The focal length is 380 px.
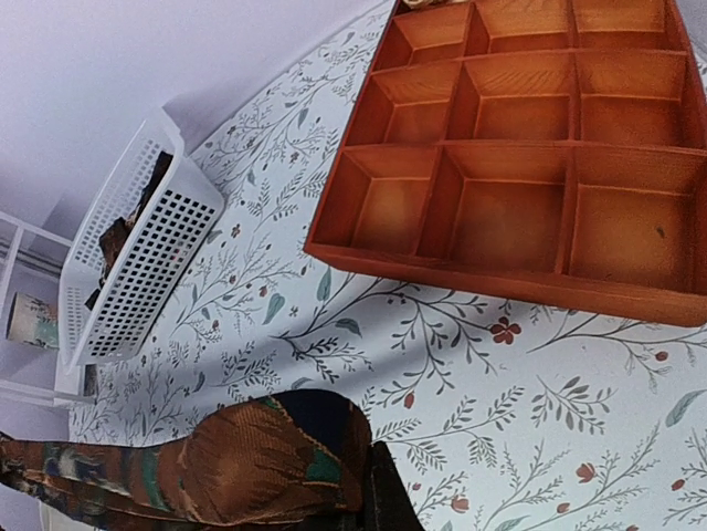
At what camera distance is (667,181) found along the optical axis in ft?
0.570

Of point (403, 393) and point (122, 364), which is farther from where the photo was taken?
point (122, 364)

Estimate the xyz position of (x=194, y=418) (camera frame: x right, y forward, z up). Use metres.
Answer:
(-0.174, 0.362, -0.169)

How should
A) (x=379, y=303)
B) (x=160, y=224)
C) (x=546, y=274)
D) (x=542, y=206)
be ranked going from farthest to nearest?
(x=160, y=224) > (x=379, y=303) > (x=542, y=206) > (x=546, y=274)

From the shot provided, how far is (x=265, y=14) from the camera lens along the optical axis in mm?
444

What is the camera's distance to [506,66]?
0.800ft

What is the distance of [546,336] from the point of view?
209 millimetres

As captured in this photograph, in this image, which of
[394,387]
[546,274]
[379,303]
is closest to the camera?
[546,274]

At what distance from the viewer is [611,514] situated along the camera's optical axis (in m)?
0.147

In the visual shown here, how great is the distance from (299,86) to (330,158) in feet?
0.526

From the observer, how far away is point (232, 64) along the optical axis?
50.0cm

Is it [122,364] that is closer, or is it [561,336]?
[561,336]

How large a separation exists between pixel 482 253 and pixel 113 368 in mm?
579

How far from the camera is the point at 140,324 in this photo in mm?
439

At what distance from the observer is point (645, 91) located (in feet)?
0.656

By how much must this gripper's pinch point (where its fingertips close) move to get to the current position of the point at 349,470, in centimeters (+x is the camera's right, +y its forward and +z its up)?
(-0.3, -1.9, 0.7)

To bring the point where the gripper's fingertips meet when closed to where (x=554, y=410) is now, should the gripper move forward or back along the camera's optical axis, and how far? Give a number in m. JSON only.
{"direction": "forward", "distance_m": 0.097}

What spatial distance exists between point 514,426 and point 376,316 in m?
0.128

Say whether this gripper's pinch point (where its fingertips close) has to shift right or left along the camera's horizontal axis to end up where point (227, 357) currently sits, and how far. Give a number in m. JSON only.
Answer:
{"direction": "left", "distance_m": 0.131}

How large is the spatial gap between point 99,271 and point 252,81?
417 mm

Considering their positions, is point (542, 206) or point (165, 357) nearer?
point (542, 206)

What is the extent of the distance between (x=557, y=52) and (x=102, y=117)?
2.097 ft

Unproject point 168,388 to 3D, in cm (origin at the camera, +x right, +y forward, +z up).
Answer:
(-22.8, 40.5, -15.3)

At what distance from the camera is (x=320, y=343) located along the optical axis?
0.302m

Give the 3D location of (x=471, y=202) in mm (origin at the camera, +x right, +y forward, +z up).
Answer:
(84, 264, 44)

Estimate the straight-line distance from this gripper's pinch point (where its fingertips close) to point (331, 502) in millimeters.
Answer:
30

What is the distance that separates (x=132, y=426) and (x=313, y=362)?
0.343 metres
